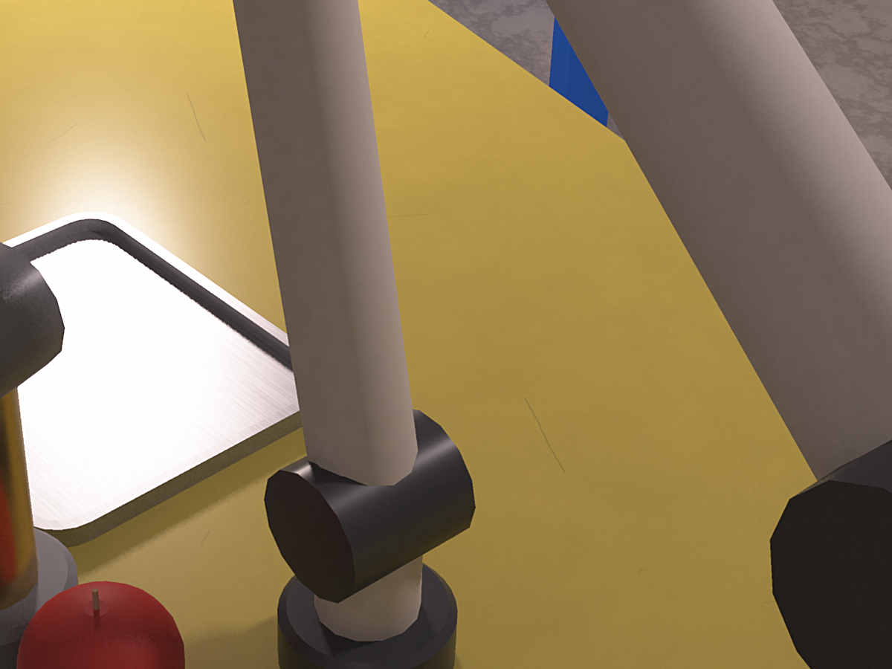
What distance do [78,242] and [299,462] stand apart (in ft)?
1.251

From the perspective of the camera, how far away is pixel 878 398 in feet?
1.318

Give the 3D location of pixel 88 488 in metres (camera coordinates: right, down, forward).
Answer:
(-0.177, 0.076, 0.961)

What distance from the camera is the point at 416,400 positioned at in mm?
1033

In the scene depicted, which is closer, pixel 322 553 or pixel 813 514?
pixel 813 514

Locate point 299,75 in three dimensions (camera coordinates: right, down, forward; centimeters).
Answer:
(-5.4, -9.5, 71.4)

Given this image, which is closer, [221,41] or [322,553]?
[322,553]

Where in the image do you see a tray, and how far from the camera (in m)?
[141, 379], 1.033 m

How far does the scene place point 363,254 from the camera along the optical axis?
0.751m

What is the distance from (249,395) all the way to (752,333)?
0.625 m

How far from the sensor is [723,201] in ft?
1.403

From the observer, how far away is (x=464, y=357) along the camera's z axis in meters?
1.066

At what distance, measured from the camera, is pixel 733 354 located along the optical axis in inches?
42.39

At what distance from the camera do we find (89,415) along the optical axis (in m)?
1.007

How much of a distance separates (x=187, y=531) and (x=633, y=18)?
550mm

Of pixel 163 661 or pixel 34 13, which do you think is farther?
pixel 34 13

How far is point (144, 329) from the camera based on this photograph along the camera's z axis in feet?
3.509

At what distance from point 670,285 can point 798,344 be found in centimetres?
71.8
